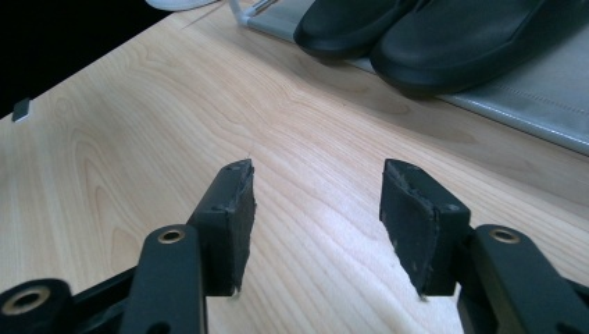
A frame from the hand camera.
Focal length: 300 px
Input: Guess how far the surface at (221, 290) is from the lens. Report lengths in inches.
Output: Around 3.0 inches
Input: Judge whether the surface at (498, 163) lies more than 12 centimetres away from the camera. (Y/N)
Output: Y
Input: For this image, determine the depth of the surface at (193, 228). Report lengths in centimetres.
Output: Around 7.2 centimetres
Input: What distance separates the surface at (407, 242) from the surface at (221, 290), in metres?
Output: Around 0.053 metres
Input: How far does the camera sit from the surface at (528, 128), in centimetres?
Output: Around 18.7 centimetres
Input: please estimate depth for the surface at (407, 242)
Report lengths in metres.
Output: Around 0.086 metres
